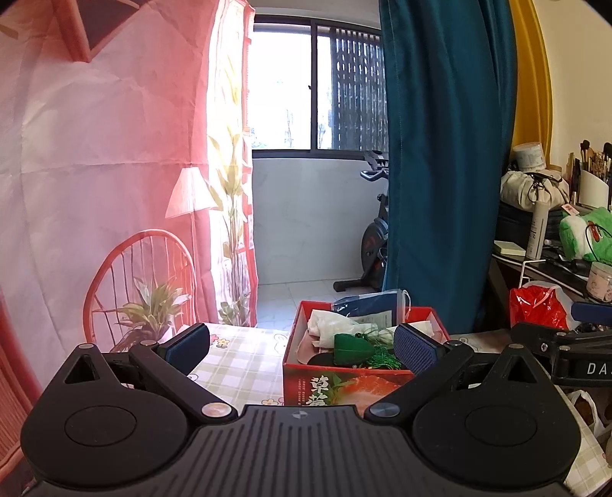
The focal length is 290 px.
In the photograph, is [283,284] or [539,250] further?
[283,284]

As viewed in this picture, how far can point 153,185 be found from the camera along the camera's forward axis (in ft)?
1.774

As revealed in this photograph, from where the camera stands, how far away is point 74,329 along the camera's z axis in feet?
1.136

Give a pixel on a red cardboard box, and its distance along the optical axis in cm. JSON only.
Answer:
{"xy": [306, 378], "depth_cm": 42.5}

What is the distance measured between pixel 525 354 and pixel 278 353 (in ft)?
2.045

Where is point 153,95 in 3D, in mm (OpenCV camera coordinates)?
(-313, -347, 480)

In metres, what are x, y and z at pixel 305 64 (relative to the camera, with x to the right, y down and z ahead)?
(0.034, -1.556, 1.922)

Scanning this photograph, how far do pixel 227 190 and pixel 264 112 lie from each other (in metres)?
1.381

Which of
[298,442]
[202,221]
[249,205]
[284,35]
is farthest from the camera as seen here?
[284,35]

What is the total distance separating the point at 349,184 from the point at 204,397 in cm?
220.3

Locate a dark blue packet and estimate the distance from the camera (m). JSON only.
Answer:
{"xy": [367, 301], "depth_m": 0.579}

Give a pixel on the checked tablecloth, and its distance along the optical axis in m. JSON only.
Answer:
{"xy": [237, 359], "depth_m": 0.615}

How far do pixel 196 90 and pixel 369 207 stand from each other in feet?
5.793

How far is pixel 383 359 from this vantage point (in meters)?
0.462

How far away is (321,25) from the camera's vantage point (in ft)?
6.024

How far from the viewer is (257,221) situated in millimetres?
2129

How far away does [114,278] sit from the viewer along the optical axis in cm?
44.5

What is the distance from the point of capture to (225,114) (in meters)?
0.838

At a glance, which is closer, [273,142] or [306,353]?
[306,353]

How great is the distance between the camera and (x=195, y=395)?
0.065 meters
